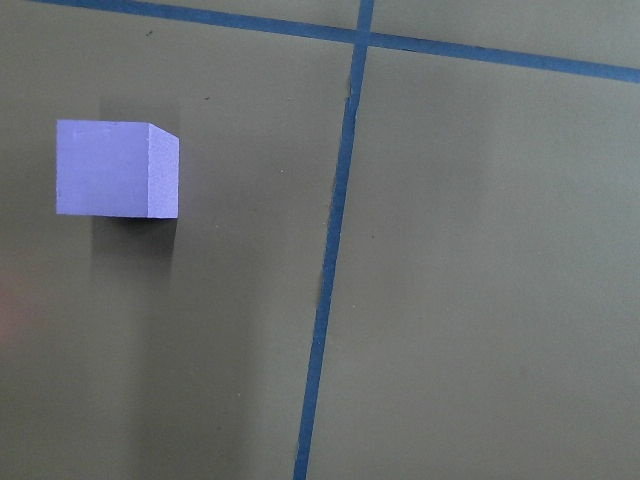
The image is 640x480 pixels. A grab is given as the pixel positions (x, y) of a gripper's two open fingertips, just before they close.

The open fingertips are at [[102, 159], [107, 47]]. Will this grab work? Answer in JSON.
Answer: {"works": false, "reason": "finger_hits_object"}

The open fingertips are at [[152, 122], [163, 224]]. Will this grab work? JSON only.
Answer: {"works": true}

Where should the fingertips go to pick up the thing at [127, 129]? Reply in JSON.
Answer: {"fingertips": [[98, 113], [150, 231]]}

